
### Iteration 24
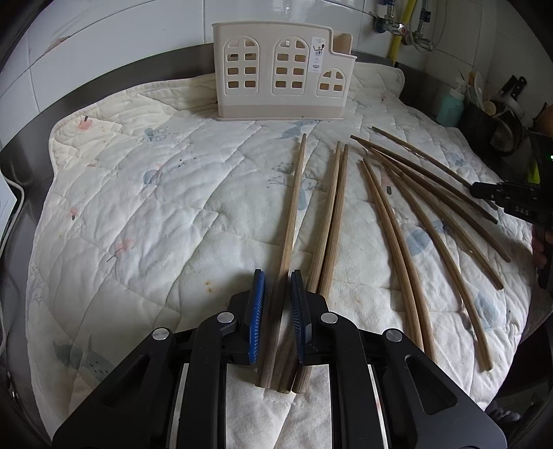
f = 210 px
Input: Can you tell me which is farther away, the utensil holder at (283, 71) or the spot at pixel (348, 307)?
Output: the utensil holder at (283, 71)
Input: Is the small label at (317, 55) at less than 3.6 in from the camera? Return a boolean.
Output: false
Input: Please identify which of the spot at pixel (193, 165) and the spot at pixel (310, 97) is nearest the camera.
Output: the spot at pixel (193, 165)
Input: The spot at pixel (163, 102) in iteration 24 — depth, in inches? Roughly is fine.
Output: 10 in
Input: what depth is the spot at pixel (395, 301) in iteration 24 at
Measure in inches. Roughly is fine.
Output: 5 in

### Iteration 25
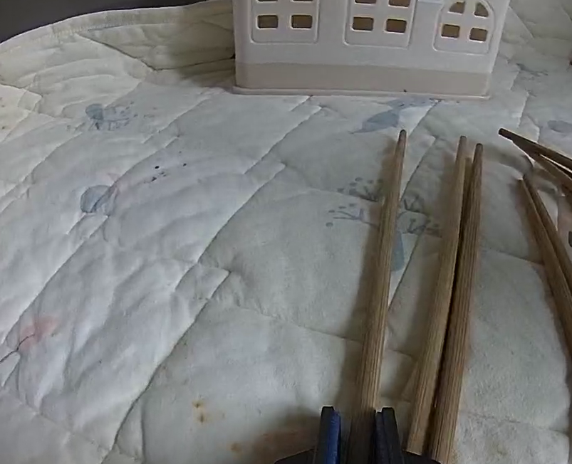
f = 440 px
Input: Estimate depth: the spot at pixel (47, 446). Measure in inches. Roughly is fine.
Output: 4 in
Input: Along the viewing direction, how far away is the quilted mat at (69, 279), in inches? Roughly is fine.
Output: 7 in
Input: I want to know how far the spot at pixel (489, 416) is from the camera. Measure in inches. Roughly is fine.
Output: 5 in

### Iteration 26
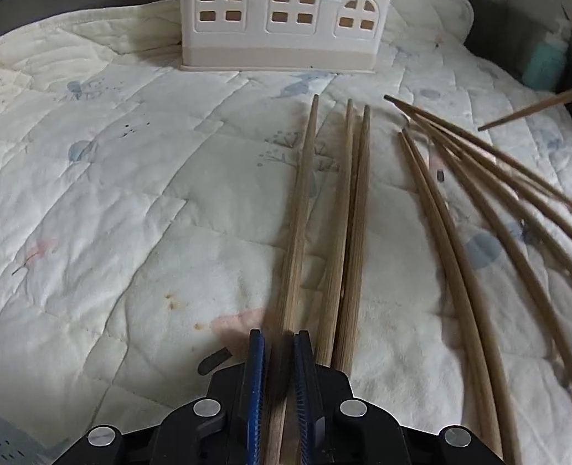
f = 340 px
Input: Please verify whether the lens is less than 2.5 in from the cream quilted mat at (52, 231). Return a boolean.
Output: false
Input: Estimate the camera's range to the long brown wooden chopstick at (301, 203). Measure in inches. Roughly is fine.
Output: 7 in
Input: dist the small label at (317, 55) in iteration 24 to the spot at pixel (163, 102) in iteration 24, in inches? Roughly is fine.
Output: 9 in
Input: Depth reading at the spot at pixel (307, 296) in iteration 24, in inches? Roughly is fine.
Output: 4 in

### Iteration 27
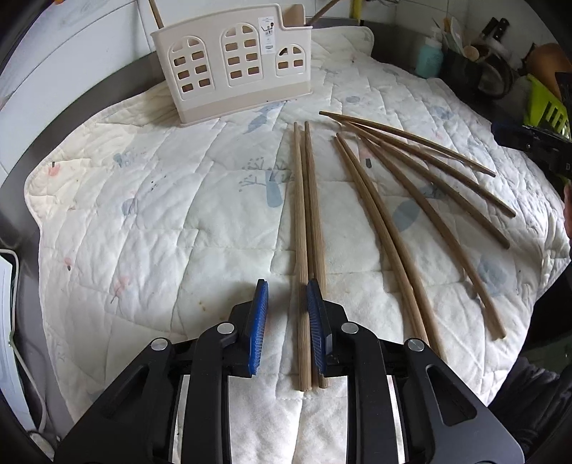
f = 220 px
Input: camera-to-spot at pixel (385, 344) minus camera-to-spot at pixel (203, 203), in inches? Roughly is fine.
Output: -4 in
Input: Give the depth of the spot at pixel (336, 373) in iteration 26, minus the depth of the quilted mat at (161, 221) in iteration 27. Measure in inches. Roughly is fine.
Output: -3 in
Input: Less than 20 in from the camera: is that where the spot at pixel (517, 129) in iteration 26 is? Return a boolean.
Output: true
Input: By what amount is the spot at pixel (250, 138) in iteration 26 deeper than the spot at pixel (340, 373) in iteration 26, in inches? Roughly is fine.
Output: 5 in
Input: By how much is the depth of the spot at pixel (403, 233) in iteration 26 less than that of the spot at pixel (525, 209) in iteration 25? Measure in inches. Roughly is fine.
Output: 1 in
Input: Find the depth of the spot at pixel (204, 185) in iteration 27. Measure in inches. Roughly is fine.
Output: 7 in
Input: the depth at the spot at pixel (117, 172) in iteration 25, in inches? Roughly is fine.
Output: 9 in
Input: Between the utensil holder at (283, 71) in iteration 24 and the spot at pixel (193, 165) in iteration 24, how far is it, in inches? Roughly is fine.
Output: 6 in
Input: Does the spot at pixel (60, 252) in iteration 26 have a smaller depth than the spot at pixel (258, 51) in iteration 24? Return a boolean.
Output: true
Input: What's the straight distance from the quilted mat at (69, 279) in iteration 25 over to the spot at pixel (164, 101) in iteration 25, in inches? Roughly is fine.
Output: 7 in
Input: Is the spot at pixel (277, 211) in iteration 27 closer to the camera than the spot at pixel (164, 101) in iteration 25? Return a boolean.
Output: true
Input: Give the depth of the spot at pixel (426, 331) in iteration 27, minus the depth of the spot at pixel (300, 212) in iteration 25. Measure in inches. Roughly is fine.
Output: -3 in
